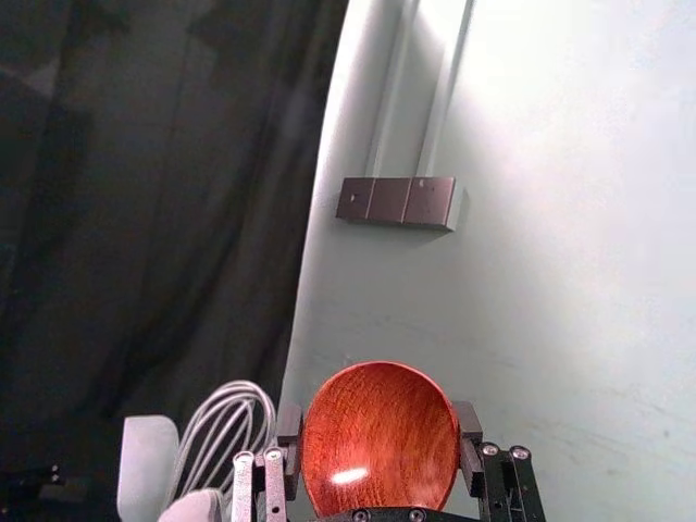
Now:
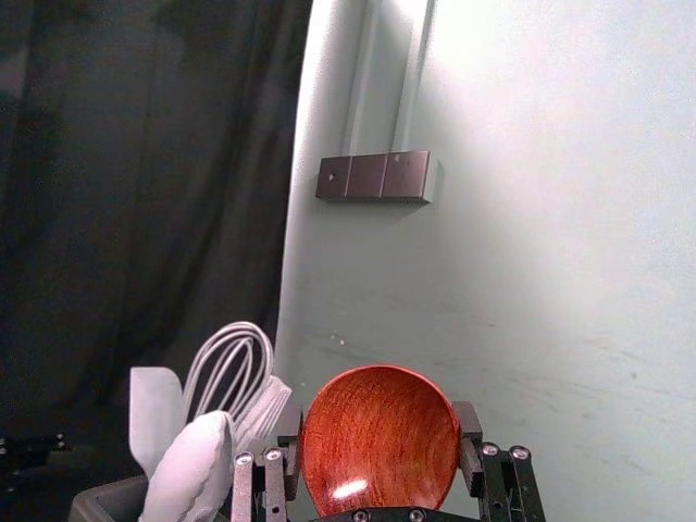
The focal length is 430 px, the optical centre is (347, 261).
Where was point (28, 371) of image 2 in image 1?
[38, 378]
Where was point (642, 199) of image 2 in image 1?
[683, 244]
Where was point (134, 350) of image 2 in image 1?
[144, 362]
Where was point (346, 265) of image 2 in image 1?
[363, 288]
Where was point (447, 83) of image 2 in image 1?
[478, 108]
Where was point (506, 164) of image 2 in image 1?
[536, 196]
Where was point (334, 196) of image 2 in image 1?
[355, 217]
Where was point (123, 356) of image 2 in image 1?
[133, 370]
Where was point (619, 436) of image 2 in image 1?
[647, 500]
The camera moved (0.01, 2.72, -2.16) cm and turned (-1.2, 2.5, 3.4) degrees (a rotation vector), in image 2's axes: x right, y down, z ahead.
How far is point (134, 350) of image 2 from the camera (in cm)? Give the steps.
Match in image 1: (144, 362)
Lens distortion: small
Corrected for the turn = (144, 362) rotated by (1.2, -2.5, -3.4) degrees = (128, 367)
Parallax in y = 367 - 350 = 17 px
Pixels from centre = 367 - 261 = 106 px
Depth = (focal length * move down - pixels from centre * move ahead) / parallax = (430 * 2.72 - 106 * (-2.16)) / 17 = (1169.6 - (-228.96)) / 17 = 1398.56 / 17 = 82.3 cm
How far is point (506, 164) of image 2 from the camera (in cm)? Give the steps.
Match in image 1: (536, 196)
Lens distortion: small
Corrected for the turn = (536, 196) rotated by (1.2, -2.5, -3.4) degrees = (510, 178)
Parallax in y = 178 - 164 = 14 px
Pixels from centre = 178 - 261 = -83 px
Depth = (focal length * move down - pixels from centre * move ahead) / parallax = (430 * 2.72 - (-83) * (-2.16)) / 14 = (1169.6 - 179.28) / 14 = 990.32 / 14 = 70.7 cm
